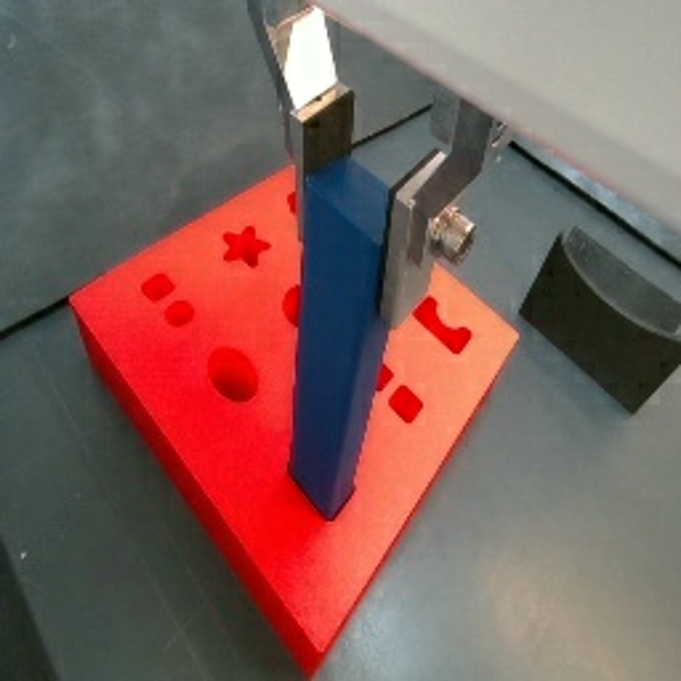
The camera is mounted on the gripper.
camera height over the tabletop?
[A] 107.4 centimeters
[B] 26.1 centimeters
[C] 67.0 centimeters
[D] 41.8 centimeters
B
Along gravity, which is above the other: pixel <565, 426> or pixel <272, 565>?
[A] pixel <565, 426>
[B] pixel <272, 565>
B
